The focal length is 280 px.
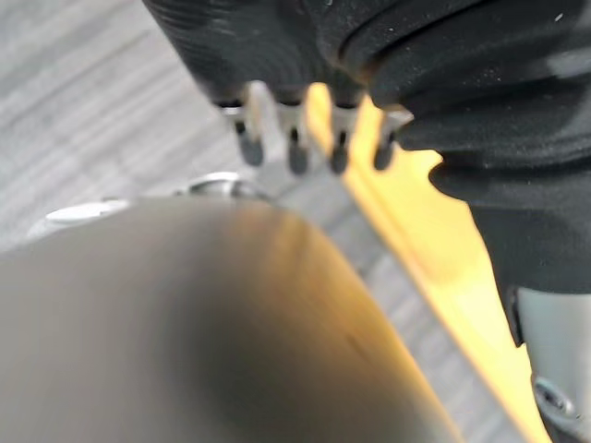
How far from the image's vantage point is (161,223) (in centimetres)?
13.3

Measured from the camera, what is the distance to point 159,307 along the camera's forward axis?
96mm

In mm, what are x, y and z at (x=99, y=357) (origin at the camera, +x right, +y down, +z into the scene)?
(-58, 37, 81)

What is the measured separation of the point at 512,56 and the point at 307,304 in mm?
100

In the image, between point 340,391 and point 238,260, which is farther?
point 238,260

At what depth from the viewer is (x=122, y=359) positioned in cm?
8.1

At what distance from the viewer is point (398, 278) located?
2.144ft

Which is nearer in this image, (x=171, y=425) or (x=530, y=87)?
(x=530, y=87)

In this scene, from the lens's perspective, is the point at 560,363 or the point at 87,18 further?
the point at 87,18

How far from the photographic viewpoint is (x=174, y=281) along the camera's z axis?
0.348 ft

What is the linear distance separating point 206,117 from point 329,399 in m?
0.567

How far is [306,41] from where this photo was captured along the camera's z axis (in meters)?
0.074

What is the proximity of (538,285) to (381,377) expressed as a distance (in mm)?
70

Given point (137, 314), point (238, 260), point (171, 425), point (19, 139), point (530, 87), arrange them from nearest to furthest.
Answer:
point (530, 87) < point (171, 425) < point (137, 314) < point (238, 260) < point (19, 139)

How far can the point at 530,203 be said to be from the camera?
0.204ft

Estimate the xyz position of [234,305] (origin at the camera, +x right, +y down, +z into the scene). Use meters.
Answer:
(-0.025, 0.028, 0.103)

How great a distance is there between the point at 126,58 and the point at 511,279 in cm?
66.2

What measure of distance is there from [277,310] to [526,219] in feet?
0.277

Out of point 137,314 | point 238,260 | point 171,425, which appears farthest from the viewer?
point 238,260

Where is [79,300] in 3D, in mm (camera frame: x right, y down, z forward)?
(-74, 24, 95)

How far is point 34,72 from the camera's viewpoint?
49.5 centimetres

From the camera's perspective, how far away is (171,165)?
0.545 metres

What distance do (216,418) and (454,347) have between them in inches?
30.99
